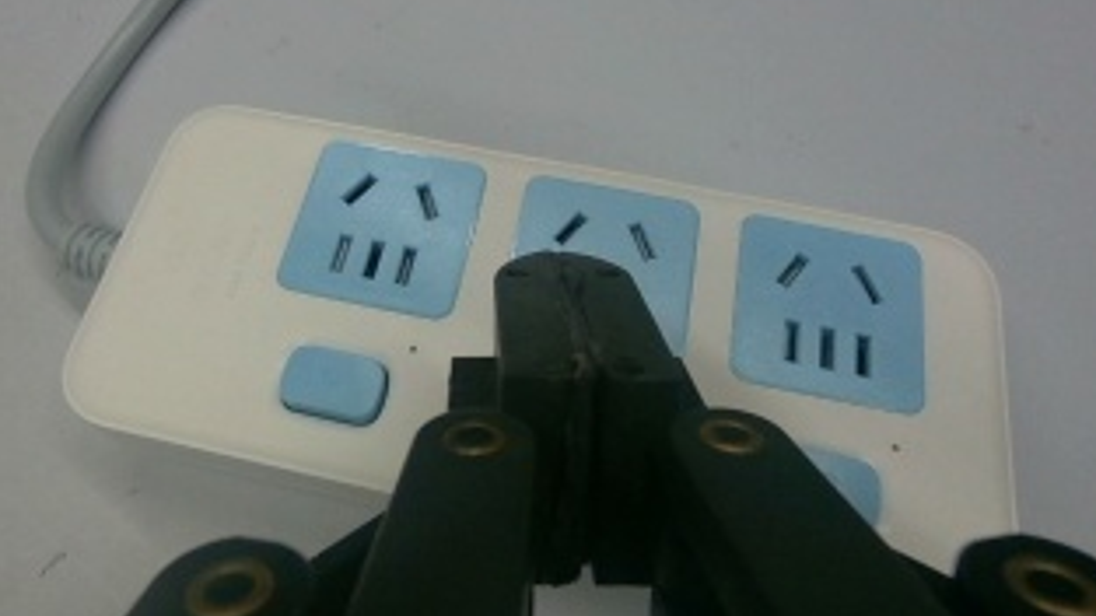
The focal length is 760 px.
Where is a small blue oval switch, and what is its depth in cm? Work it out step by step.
Location: (334, 386)
Endpoints: (286, 374), (382, 395)
Size in pixels = √((382 - 286)² + (395 - 374)²) = 98 px
Real size ≈ 1.7 cm
Distance from the camera = focal length × real size / size in pixels = 760 × 1.7 / 98 = 13.2 cm
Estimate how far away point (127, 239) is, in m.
0.147
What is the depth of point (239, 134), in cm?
15.7
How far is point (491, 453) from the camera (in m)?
0.070
